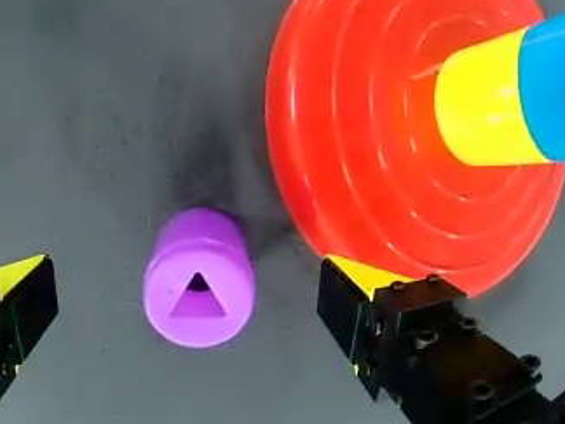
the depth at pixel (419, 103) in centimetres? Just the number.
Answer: 12.3
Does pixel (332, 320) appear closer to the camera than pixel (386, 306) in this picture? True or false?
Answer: false
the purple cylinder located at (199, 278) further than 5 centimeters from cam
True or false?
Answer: true
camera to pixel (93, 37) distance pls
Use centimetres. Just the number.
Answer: 12.0
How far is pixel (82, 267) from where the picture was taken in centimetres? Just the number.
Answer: 13.5
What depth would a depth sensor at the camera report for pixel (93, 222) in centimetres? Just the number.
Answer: 13.3
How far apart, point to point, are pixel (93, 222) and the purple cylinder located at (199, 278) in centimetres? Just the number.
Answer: 6.8
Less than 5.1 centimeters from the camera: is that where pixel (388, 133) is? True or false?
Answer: false
